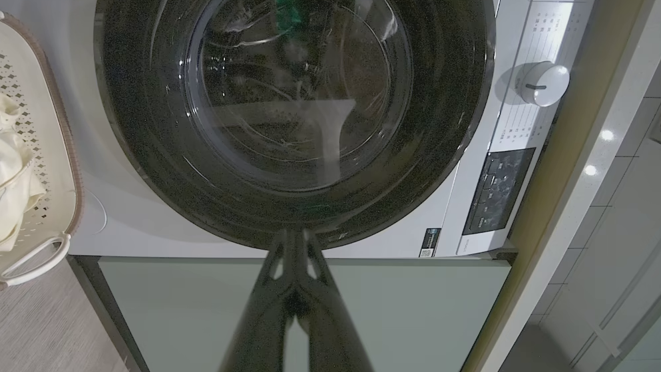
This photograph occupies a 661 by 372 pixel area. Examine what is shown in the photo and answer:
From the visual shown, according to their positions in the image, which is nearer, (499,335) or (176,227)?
(176,227)

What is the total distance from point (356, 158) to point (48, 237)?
443mm

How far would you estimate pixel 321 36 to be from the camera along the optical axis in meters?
0.424

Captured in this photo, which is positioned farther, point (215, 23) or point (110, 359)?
point (110, 359)

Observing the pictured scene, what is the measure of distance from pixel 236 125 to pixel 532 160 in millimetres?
449

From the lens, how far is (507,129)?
485mm

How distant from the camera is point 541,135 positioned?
0.499 m

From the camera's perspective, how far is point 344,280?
60.3 centimetres

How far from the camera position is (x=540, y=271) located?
1.898 ft

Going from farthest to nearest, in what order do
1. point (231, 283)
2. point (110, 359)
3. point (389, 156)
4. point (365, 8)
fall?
1. point (110, 359)
2. point (231, 283)
3. point (389, 156)
4. point (365, 8)

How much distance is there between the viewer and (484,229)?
1.906ft

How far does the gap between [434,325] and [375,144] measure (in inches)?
16.72

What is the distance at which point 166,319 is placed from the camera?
666 mm

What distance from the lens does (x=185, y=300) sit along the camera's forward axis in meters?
0.630

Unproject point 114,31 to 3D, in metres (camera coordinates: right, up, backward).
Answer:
(-0.253, 0.183, -0.355)

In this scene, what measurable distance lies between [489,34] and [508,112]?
0.129m

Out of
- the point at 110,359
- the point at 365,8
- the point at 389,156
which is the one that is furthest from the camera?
the point at 110,359

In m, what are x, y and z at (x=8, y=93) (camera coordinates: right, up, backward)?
(-0.419, 0.122, -0.371)

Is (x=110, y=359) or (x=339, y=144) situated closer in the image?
(x=339, y=144)

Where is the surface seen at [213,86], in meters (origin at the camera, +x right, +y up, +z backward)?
(-0.167, 0.141, -0.451)

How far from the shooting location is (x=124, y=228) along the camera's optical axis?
1.749ft

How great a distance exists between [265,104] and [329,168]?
134mm

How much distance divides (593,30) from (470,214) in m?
0.293
